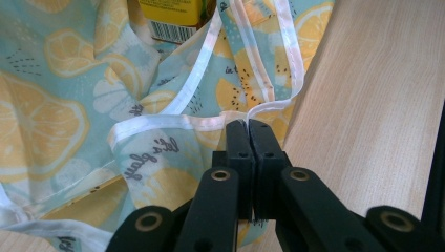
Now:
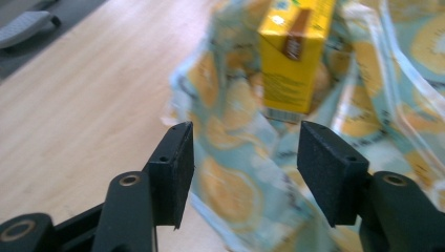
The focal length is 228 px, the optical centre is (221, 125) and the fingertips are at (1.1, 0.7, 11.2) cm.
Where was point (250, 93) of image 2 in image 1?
[122, 2]
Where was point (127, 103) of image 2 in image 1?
out of view
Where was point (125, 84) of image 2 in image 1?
out of view
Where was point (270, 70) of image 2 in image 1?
out of view
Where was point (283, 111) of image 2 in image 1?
[169, 26]
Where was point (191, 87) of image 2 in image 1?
out of view
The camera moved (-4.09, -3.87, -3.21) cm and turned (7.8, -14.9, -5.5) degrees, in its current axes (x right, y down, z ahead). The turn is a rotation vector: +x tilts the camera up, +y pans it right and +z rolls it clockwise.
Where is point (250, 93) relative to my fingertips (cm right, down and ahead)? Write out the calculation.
Same point in image 1: (122, 2)
Lens distortion: small
Without the rotation = (122, 2) rotated by (-7.8, 14.9, 5.5) degrees = (199, 41)
Disparity in y = 41 - 93 = -52 px
Pixels from centre = 41 - 125 = -84 px
Depth = (focal length * move down - pixels from centre * move ahead) / disparity = (228 * (-3.87) - (-84) * (-3.21)) / (-52) = (-882.36 - 269.64) / (-52) = -1152 / (-52) = 22.2 cm
Right of the camera = (x - centre x) * depth / focal length = (250 - 221) * 22.2 / 228 = 2.8 cm
Down from the camera = (y - centre y) * depth / focal length = (93 - 125) * 22.2 / 228 = -3.1 cm
From the fingertips = (right, down, depth) - fingertips = (2.8, -3.1, 22.2) - (1.1, 0.7, 11.2) = (1.7, -3.8, 11.0) cm
Would closing now pinch that exact spot? no
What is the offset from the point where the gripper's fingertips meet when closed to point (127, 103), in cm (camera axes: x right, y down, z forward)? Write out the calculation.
Same point in image 1: out of view, so can't triangulate
Depth by eye: about 28.0 cm
Right of the camera = (x - centre x) * depth / focal length = (127 - 221) * 28.0 / 228 = -11.5 cm
Down from the camera = (y - centre y) * depth / focal length = (103 - 125) * 28.0 / 228 = -2.7 cm
From the fingertips = (right, down, depth) - fingertips = (-11.5, -2.7, 28.0) - (1.1, 0.7, 11.2) = (-12.6, -3.4, 16.8) cm
Would closing now pinch that exact spot? no
